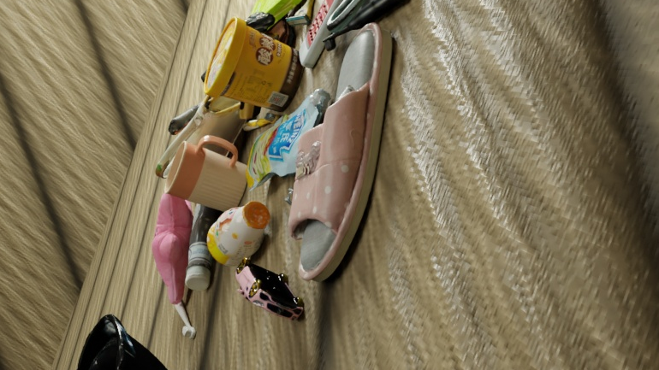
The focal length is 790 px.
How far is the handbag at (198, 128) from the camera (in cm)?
128.1
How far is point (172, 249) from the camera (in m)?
1.260
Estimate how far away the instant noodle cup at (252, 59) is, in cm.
112.2
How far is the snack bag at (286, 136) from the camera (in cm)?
97.9
